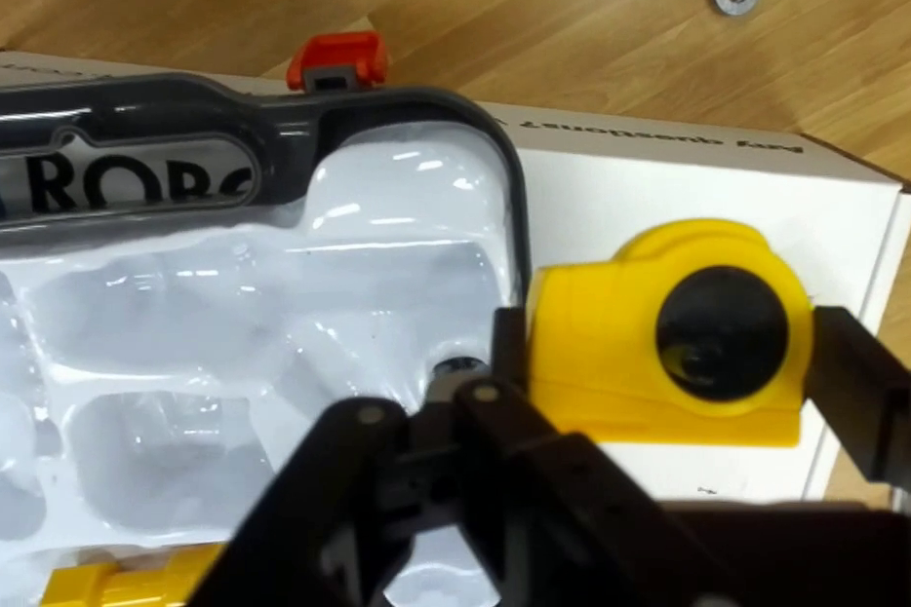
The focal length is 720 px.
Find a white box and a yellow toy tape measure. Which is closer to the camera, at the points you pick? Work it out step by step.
White box: at (625, 174), depth ≈ 29.3 cm
Yellow toy tape measure: at (669, 327), depth ≈ 15.9 cm
Comparison: 15.9 < 29.3
Closer to the camera: yellow toy tape measure
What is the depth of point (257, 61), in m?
0.366
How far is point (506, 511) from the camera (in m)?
0.103
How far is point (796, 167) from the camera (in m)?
0.314
